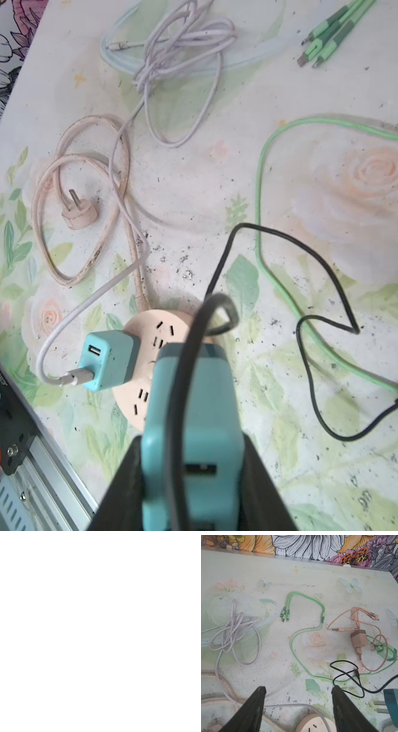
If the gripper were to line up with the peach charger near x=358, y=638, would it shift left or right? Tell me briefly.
The answer is right.
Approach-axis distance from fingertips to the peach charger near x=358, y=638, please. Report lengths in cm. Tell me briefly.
About 22.5 cm.
